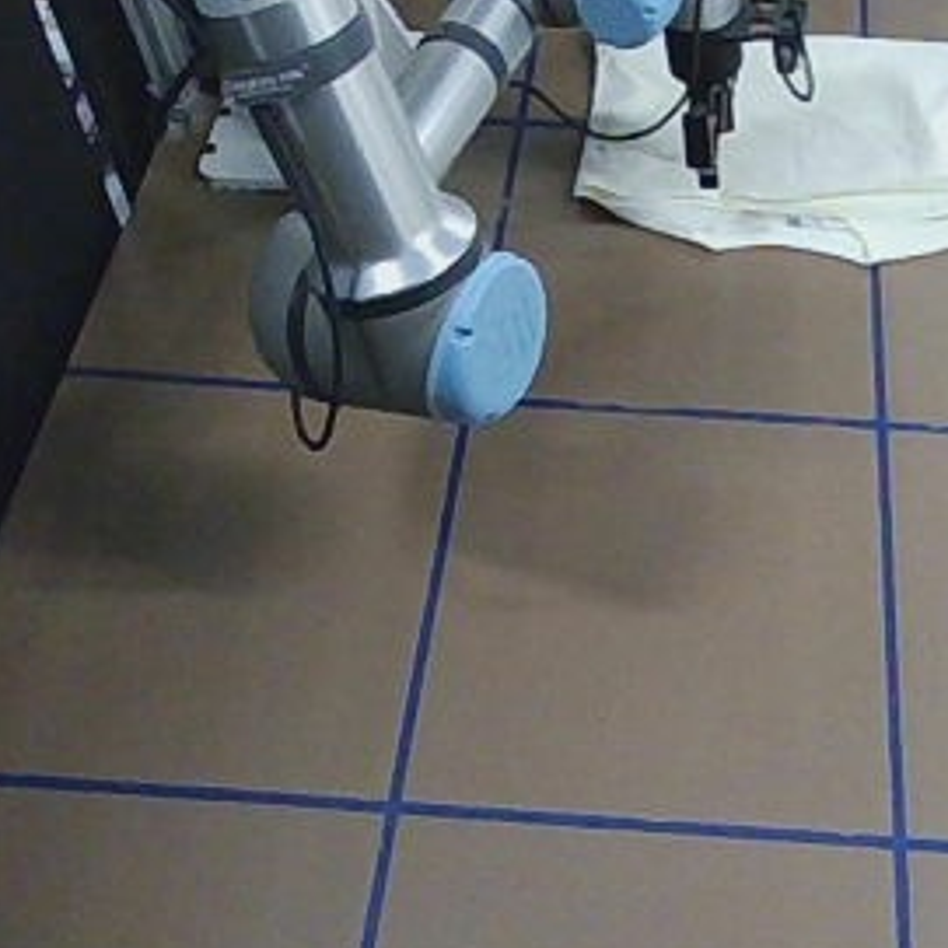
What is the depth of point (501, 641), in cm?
110.2
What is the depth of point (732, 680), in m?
1.082
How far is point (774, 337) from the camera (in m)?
1.296
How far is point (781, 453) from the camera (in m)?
1.217
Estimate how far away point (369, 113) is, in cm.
75.0
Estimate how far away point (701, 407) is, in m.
1.244
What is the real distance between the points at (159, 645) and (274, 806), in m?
0.184
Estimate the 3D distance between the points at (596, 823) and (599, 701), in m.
0.102
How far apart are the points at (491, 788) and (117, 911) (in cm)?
29.1
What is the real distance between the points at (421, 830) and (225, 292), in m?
0.615
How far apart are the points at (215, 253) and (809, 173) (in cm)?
64.5
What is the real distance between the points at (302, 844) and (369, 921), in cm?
8.2
